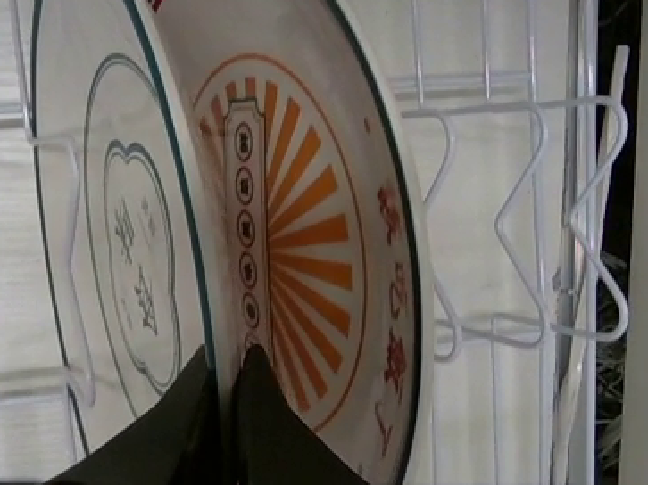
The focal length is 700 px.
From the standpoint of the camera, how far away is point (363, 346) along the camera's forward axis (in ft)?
0.531

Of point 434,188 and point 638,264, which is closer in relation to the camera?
point 434,188

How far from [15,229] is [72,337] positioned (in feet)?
0.180

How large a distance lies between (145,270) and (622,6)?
25.5 centimetres

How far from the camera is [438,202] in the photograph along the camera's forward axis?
315 mm

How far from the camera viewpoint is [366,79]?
0.462ft

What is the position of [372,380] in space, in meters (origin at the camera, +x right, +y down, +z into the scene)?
(0.011, 0.031, 0.159)

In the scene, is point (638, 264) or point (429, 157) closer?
point (429, 157)

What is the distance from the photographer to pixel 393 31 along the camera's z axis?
302 mm

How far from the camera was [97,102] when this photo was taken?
7.24 inches

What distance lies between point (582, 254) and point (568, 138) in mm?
54

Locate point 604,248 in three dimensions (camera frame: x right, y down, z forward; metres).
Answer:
(0.130, 0.003, 0.338)

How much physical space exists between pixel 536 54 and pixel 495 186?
59 millimetres

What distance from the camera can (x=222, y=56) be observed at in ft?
0.618

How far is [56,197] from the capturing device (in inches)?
9.53

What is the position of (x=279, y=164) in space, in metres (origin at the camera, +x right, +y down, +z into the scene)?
(-0.012, -0.020, 0.181)

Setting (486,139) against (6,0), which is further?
(486,139)

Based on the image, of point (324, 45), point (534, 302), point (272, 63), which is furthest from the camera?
point (534, 302)

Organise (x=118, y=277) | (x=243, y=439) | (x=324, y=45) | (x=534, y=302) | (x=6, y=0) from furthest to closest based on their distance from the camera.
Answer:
(x=534, y=302) → (x=6, y=0) → (x=118, y=277) → (x=324, y=45) → (x=243, y=439)

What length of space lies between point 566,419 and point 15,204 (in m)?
0.271

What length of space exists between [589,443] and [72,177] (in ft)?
0.899

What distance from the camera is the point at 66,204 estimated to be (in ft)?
0.759

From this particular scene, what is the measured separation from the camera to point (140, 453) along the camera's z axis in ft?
0.276
